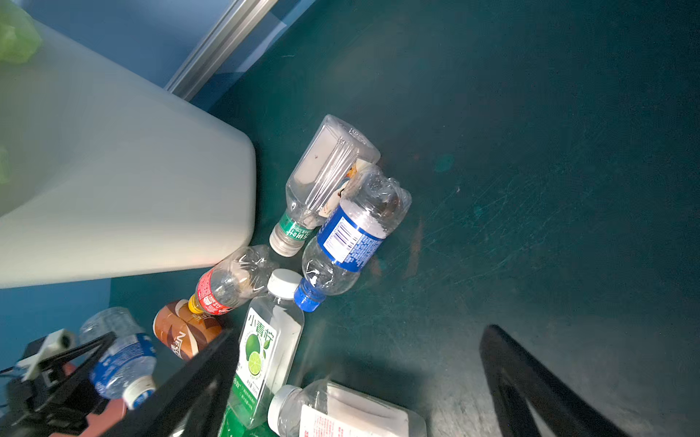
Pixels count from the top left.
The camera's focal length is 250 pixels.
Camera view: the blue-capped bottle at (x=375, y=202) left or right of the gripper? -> That's right.
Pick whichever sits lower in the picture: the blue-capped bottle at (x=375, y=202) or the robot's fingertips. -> The robot's fingertips are lower in the picture.
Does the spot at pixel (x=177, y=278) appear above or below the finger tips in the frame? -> The spot at pixel (x=177, y=278) appears above the finger tips in the frame.
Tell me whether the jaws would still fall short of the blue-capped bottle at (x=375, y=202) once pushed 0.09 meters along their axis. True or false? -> true
